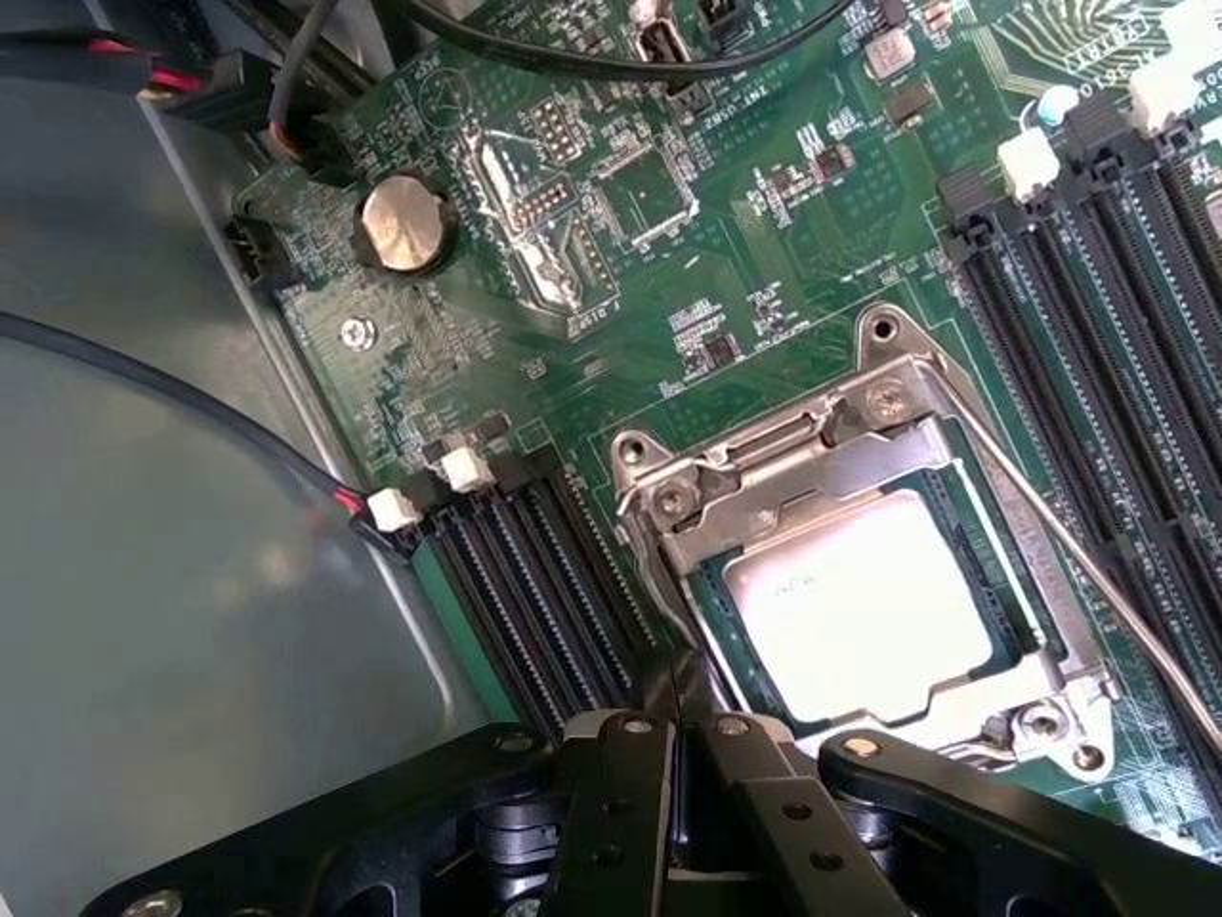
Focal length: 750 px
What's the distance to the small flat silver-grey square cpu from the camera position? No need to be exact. 6 inches
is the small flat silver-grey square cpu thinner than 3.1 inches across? Yes
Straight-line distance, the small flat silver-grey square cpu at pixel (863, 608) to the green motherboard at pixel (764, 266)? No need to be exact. 3 inches
